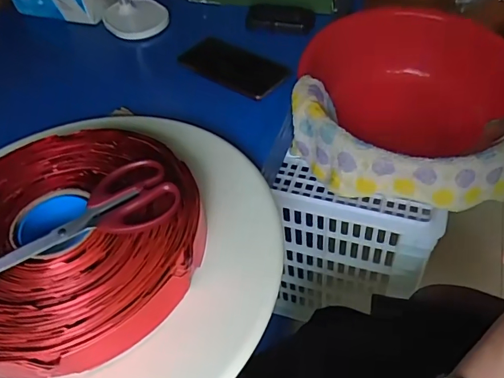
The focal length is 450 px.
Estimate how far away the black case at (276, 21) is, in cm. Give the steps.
Edge pixels: (246, 15), (315, 22)
Real size ≈ 11.2 cm
Size in the image = √((315 − 246)² + (22 − 15)²) = 69 px
Distance = focal length × real size / size in the image = 450 × 11.2 / 69 = 73.0 cm
